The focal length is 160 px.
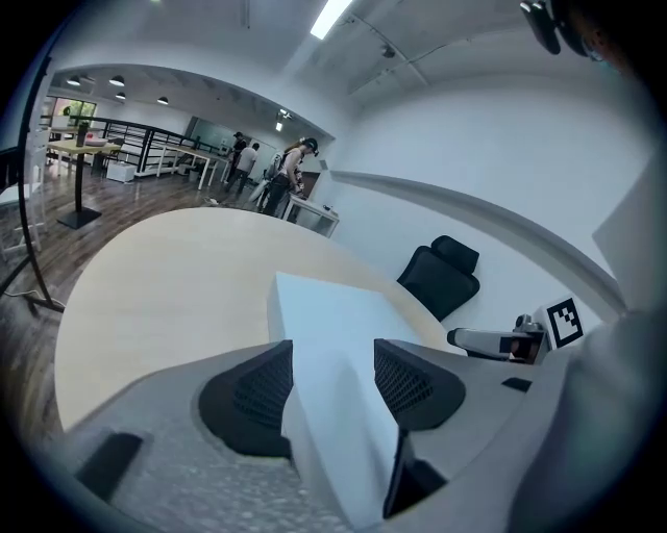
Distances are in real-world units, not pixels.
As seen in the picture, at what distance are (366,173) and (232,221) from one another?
1884 millimetres

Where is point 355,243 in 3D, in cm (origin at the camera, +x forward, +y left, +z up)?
(194.9, -29.9, 25.1)

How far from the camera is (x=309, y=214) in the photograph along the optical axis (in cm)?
336.7

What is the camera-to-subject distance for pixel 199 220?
1.145ft

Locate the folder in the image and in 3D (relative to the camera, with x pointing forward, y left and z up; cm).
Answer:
(334,312), at (21.9, -0.3, -7.1)

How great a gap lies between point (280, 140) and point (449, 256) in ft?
20.775

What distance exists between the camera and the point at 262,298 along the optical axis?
0.848 feet

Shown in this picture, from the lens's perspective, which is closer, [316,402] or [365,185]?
[316,402]

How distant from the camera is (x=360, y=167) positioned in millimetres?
2005

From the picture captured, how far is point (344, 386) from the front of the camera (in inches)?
4.88

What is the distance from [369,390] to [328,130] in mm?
3577

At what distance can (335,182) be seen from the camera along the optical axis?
2850 millimetres

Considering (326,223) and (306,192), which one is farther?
(306,192)

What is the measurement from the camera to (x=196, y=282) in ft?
0.668

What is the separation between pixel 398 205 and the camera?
1.522 meters

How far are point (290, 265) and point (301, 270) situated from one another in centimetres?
3.3

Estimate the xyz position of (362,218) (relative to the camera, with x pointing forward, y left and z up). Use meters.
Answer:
(1.964, -0.388, 0.580)

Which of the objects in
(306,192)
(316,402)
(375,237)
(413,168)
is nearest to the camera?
(316,402)
